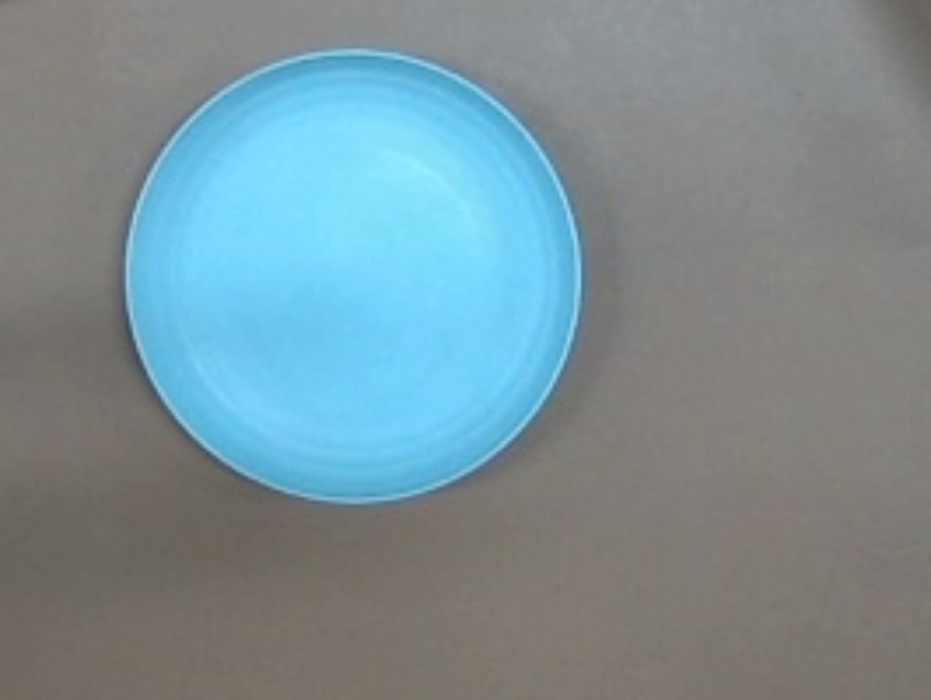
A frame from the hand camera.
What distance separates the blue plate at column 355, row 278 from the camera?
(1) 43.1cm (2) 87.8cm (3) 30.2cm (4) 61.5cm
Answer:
4
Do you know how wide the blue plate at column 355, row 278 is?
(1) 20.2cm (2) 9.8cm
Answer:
1
